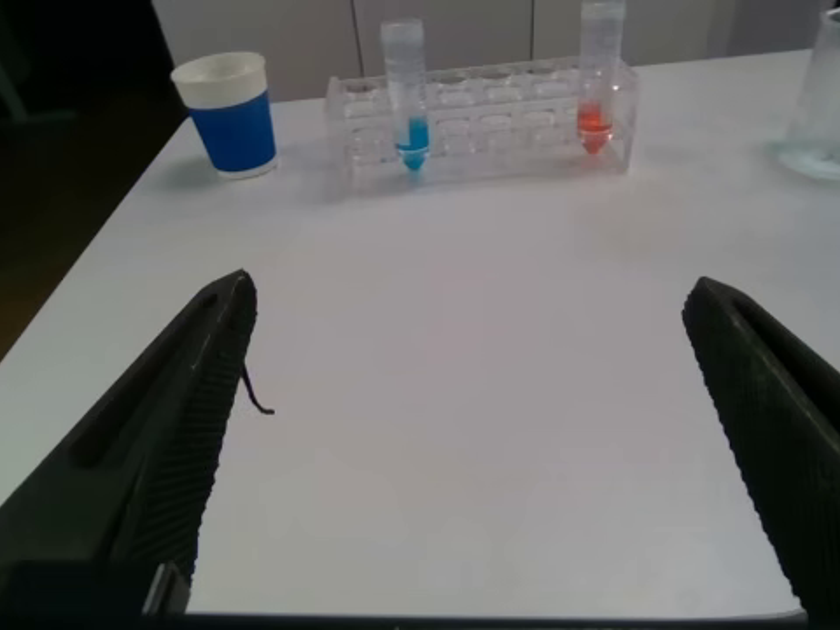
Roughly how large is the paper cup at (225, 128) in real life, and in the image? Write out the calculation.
Physical size ≈ 10.7 cm
Opposite edges: (216, 54), (231, 177)
Apparent size = √((231 − 216)² + (177 − 54)²) = 124 px
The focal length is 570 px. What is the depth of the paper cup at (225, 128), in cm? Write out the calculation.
Depth = focal length × physical size ÷ apparent size = 570 × 10.7 ÷ 124 = 49.2 cm
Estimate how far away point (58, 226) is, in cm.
205.5
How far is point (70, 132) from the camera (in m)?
2.73
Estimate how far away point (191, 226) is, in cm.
45.3
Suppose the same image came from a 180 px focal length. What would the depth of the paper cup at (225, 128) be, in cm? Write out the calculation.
Depth = focal length × physical size ÷ apparent size = 180 × 10.7 ÷ 124 = 15.5 cm
